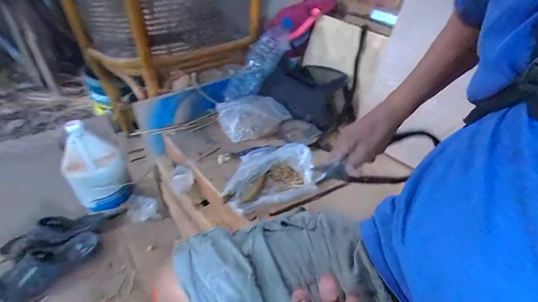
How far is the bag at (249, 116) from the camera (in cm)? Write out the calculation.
Endpoints: (222, 128), (289, 111)
Physical span ≈ 16.8 cm
Span in pixels = √((289 − 222)² + (128 − 111)²) = 69 px
Focal length ≈ 310 px
Distance from the camera = focal length × physical span / span in pixels = 310 × 16.8 / 69 = 75.5 cm
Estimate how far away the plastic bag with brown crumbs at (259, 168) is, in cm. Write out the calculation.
Endpoints: (222, 193), (314, 165)
Physical span ≈ 18.6 cm
Span in pixels = √((314 − 222)² + (193 − 165)²) = 96 px
Distance from the camera = focal length × physical span / span in pixels = 310 × 18.6 / 96 = 60.1 cm
